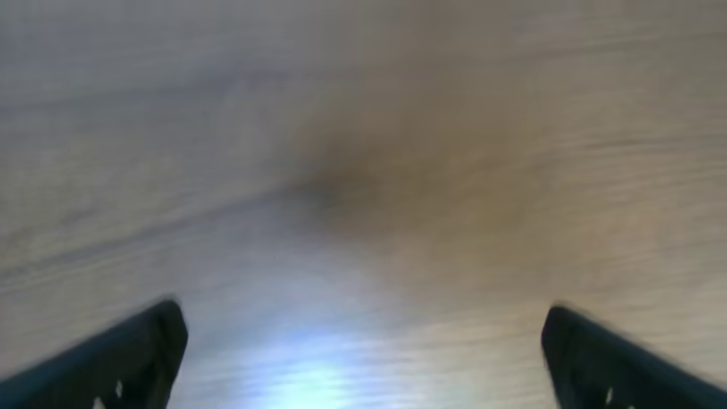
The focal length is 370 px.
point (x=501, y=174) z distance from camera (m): 0.305
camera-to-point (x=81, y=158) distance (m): 0.293
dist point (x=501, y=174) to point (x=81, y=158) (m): 0.338
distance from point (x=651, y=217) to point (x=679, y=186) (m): 0.038
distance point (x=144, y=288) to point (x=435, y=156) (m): 0.248
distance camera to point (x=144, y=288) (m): 0.279
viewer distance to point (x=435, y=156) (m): 0.305
